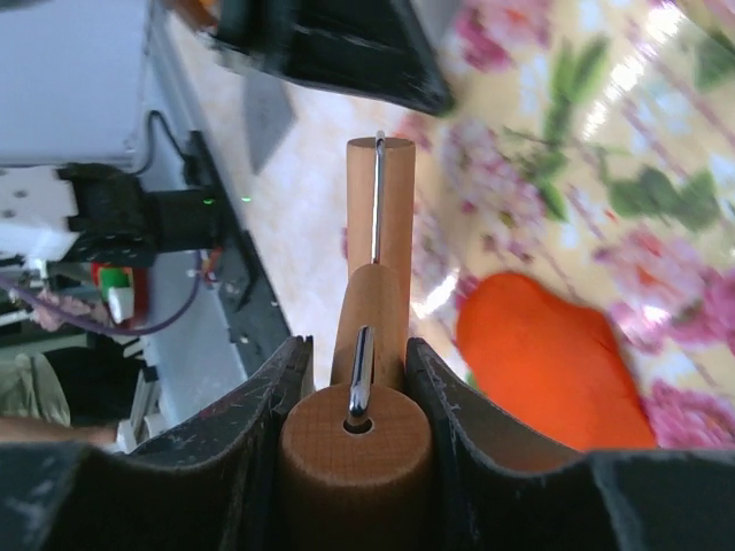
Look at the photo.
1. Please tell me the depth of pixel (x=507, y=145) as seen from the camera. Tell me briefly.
Pixel (x=507, y=145) has a depth from the camera of 21.7 centimeters.
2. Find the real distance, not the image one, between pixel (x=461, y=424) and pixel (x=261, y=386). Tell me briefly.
The direct distance between pixel (x=461, y=424) and pixel (x=261, y=386) works out to 4.2 centimeters.
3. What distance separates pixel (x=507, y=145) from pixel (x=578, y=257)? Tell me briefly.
The segment joining pixel (x=507, y=145) and pixel (x=578, y=257) has a length of 5.9 centimeters.
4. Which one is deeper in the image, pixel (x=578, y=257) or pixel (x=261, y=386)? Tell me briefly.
Comparing pixel (x=261, y=386) with pixel (x=578, y=257), the object at greater depth is pixel (x=578, y=257).
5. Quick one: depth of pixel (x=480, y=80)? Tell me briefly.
Pixel (x=480, y=80) is at a depth of 22.5 centimeters.
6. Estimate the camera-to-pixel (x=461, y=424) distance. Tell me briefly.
Looking through the camera, pixel (x=461, y=424) is about 7.8 centimeters away.
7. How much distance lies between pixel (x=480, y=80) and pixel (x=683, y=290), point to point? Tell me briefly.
The actual distance between pixel (x=480, y=80) and pixel (x=683, y=290) is close to 12.4 centimeters.
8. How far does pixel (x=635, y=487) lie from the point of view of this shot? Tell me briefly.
The camera sees pixel (x=635, y=487) at a depth of 3.2 centimeters.
